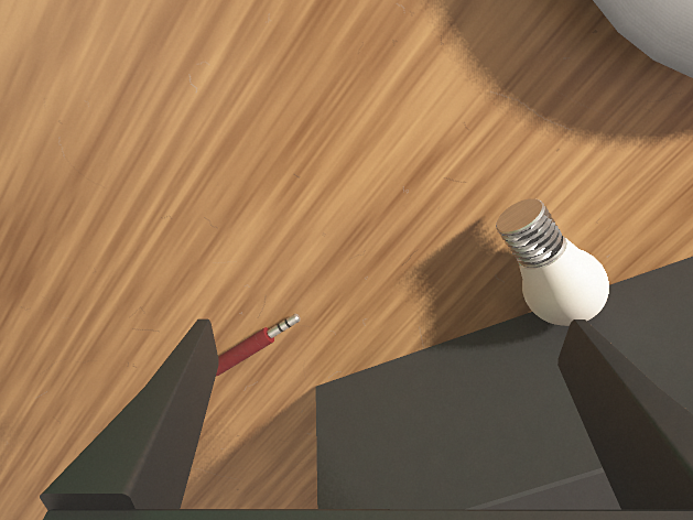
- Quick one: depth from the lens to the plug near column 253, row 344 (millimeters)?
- 177 mm
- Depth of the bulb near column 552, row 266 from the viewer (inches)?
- 6.0 in
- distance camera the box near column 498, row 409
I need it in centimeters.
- 15.4 cm
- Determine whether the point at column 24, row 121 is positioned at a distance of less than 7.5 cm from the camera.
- no
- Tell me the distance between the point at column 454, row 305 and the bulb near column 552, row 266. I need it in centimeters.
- 4.3 cm
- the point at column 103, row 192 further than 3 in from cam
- yes
